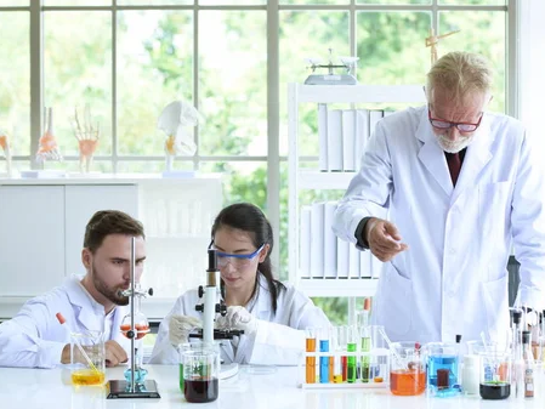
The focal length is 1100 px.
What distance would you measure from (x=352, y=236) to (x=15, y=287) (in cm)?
239

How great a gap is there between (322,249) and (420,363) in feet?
5.84

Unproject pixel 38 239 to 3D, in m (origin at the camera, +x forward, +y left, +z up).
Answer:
(5.05, 1.08, -0.16)

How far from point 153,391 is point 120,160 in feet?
9.28

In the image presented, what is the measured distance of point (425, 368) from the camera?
9.36 ft

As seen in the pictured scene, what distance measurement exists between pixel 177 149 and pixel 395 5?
1309 mm

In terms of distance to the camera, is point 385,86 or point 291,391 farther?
point 385,86

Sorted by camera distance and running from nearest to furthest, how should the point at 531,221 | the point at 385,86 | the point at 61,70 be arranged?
the point at 531,221 < the point at 385,86 < the point at 61,70

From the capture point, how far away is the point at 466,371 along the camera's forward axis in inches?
110

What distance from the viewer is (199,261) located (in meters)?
5.19

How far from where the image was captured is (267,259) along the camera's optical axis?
3.50m

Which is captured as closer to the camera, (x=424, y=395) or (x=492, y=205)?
(x=424, y=395)

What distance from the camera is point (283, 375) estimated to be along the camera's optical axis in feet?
9.99

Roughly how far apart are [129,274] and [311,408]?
3.36 feet

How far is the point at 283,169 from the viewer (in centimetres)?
554

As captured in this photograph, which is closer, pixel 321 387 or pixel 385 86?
pixel 321 387

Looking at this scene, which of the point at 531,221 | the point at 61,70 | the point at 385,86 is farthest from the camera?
the point at 61,70

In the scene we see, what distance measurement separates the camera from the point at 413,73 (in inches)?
258

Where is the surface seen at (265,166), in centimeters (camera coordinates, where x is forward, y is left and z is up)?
(572, 4, 20)

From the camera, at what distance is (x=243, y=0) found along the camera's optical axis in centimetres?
547

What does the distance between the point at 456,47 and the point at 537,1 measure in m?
0.77

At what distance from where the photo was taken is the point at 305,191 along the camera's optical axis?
6242 mm

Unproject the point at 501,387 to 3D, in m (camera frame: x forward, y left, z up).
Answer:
(2.74, -0.57, -0.46)
